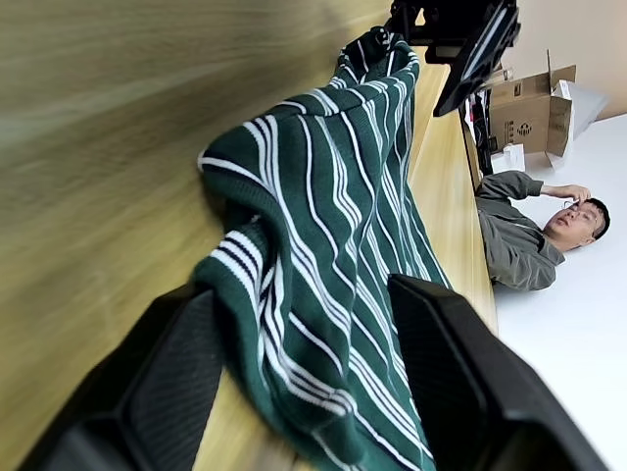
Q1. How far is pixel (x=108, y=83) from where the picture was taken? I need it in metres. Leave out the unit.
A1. 0.080

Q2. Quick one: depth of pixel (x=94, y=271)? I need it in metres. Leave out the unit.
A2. 0.072

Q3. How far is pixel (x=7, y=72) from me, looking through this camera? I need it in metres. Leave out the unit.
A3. 0.062

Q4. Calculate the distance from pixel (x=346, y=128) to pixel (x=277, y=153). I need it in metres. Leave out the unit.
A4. 0.051

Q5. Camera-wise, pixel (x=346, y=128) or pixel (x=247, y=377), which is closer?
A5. pixel (x=247, y=377)

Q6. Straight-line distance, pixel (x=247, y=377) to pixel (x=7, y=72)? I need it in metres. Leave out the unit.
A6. 0.099

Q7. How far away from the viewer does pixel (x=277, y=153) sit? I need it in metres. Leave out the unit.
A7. 0.108

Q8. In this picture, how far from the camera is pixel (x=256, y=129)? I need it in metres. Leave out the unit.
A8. 0.104

